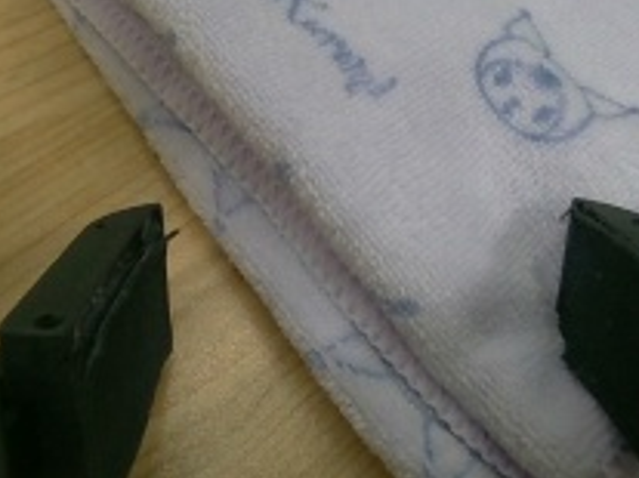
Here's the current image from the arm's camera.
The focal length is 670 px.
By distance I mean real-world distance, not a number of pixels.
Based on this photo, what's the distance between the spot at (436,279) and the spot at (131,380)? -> Approximately 4.0 cm.
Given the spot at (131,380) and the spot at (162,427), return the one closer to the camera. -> The spot at (131,380).
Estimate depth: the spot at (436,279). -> Approximately 8.7 cm.
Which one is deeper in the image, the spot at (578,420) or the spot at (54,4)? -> The spot at (54,4).
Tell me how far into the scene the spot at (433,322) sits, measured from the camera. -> Approximately 8.9 cm.
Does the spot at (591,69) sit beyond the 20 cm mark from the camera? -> No.
